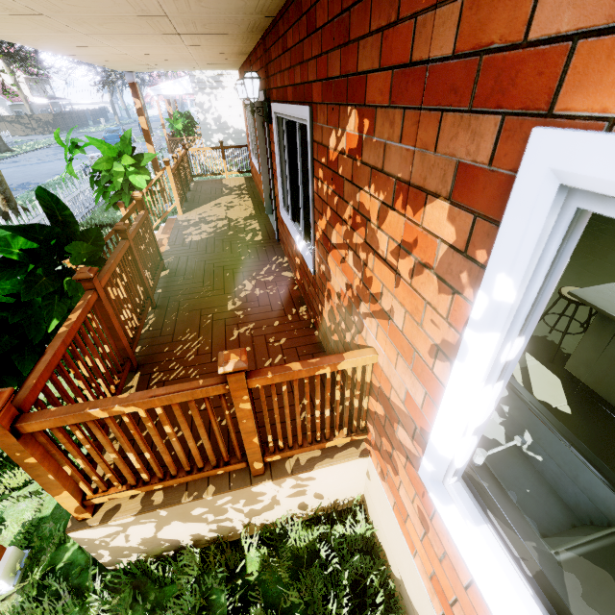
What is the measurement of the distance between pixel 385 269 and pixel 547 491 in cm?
123

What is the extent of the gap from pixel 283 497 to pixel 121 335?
197cm

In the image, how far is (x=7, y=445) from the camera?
1.48 meters

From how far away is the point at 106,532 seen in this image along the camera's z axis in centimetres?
201

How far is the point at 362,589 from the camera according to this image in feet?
7.29

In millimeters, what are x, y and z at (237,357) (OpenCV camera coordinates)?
(-349, 253, 1542)

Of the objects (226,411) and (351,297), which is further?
(351,297)

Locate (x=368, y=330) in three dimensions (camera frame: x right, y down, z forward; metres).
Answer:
(0.37, 0.14, 1.86)

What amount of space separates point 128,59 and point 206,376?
626cm

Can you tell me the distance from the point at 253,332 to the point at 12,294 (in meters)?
2.28

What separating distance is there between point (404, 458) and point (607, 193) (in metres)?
1.49

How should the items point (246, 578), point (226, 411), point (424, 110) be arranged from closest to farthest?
point (424, 110) → point (226, 411) → point (246, 578)

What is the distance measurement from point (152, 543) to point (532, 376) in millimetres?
3402

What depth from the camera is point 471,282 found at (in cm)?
94

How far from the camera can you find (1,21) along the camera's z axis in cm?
279

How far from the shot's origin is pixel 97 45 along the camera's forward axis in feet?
13.6

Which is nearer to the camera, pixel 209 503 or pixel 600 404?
pixel 209 503

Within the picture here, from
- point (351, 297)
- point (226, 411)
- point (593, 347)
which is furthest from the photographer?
point (593, 347)

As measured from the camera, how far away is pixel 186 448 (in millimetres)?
2328

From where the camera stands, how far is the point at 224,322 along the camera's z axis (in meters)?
3.62

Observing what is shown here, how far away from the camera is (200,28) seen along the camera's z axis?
3355mm

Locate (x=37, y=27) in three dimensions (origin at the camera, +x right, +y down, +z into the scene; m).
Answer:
(-2.67, -2.78, 3.05)

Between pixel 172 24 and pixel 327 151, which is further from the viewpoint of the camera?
pixel 172 24
